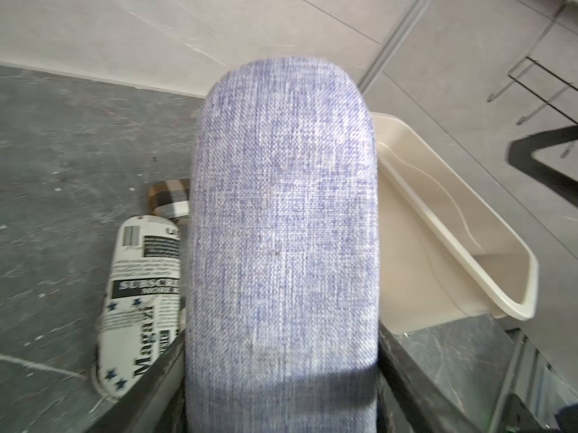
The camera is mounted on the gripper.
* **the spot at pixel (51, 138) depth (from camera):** 30.3 cm.
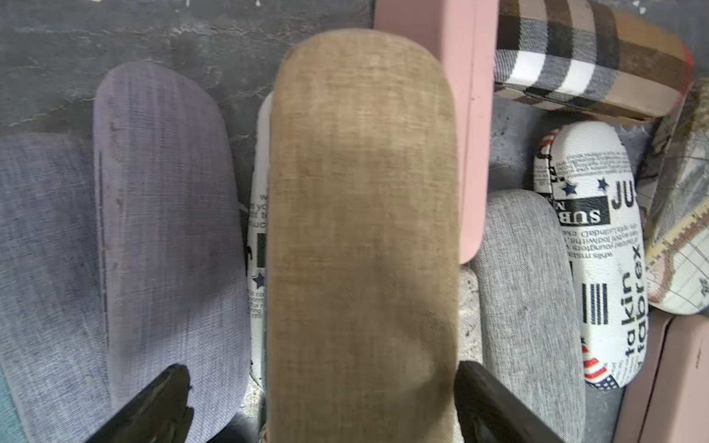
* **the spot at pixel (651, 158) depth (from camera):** 24.6 cm.
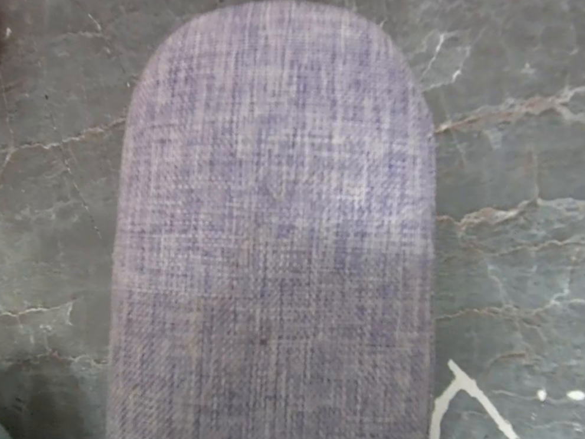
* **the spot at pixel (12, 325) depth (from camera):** 10.8 cm.
